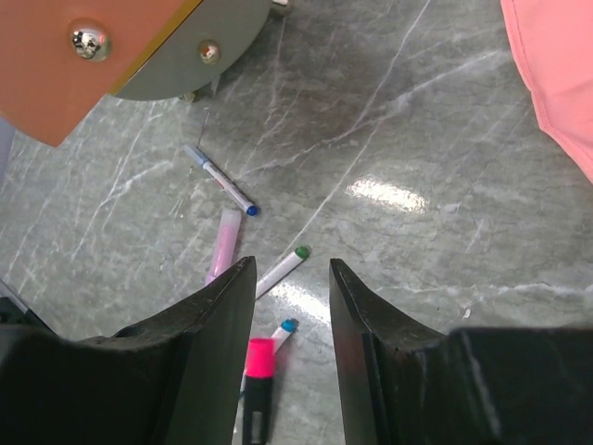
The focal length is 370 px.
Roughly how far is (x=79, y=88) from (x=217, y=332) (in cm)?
23.2

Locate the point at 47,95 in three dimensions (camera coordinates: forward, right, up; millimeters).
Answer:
(238, -169, 82)

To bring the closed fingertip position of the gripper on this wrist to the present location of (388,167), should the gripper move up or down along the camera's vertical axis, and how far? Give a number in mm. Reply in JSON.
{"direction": "up", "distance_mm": 65}

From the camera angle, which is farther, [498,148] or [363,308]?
[498,148]

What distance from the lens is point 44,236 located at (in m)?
0.607

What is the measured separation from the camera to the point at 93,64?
0.231 metres

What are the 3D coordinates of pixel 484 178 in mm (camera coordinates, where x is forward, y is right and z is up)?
(283, 141, 33)

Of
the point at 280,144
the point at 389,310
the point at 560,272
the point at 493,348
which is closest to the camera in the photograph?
the point at 493,348

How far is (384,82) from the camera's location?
0.331 meters

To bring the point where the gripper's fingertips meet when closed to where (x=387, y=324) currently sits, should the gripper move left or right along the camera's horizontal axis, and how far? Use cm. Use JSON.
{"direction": "right", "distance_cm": 2.4}

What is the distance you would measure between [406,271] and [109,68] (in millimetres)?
266

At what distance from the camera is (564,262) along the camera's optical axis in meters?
0.252

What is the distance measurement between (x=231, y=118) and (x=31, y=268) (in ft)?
1.563

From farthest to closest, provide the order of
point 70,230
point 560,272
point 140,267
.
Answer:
point 70,230
point 140,267
point 560,272

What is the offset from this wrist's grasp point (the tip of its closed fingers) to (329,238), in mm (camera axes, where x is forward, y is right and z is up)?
(194, 30, 1)

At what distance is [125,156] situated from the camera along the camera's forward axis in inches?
20.28

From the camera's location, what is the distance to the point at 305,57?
0.378 metres

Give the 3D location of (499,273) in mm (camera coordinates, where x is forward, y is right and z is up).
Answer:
(270, 147, -40)

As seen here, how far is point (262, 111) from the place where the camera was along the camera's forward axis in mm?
399

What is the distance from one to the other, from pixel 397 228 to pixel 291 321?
5.35 inches

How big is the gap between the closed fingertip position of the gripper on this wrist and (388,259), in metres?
0.183

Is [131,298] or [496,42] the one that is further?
[131,298]

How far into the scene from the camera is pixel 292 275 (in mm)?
360

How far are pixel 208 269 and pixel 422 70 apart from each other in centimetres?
29.8

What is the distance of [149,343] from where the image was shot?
0.209ft

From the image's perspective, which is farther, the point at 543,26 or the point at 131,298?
the point at 131,298

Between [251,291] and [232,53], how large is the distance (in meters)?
0.321
